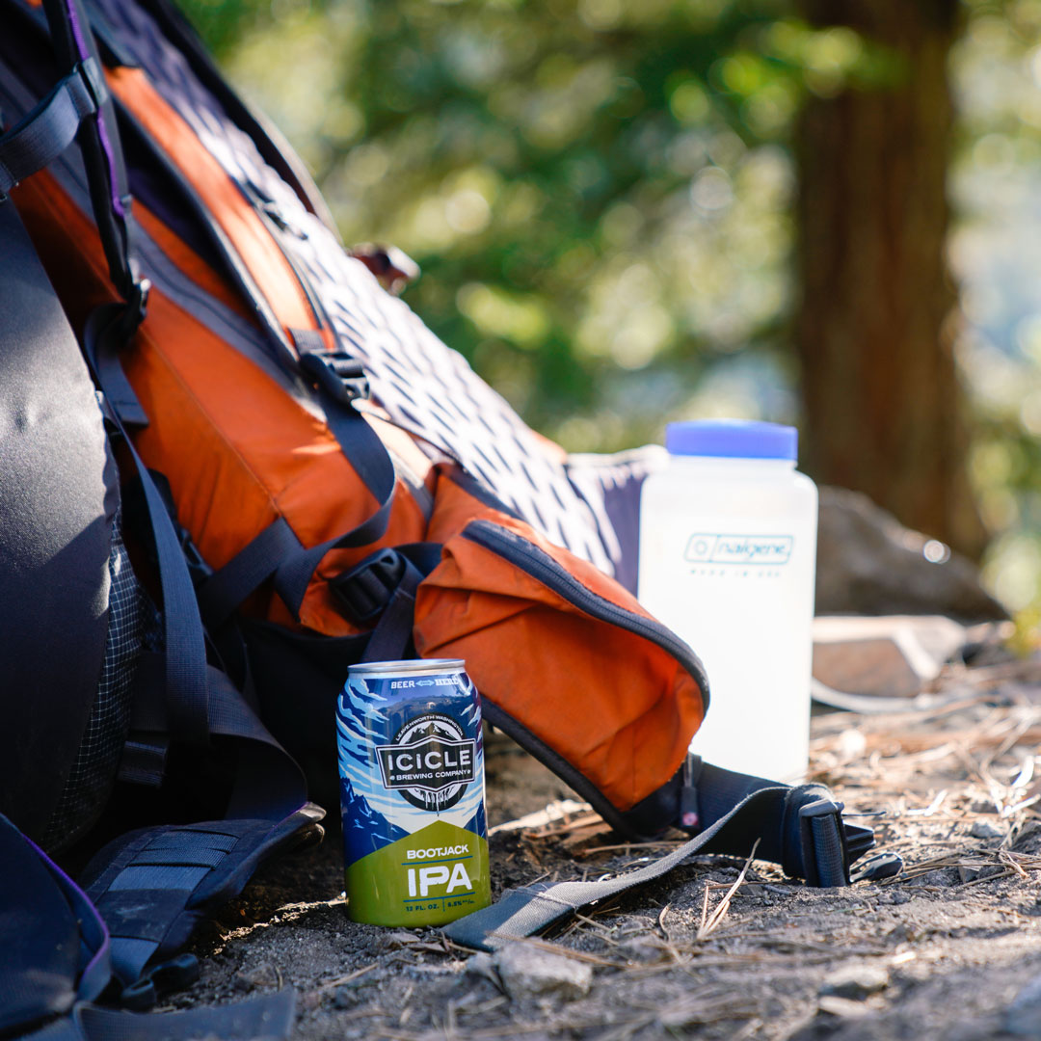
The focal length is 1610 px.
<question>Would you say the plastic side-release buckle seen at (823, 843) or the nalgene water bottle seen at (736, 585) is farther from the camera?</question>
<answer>the nalgene water bottle</answer>
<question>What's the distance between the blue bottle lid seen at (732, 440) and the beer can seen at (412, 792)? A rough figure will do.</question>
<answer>approx. 11 inches</answer>
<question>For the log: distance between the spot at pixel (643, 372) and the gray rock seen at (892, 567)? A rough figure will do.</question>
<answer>approx. 24 inches</answer>
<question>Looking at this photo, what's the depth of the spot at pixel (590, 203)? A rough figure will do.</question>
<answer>approx. 65 inches</answer>
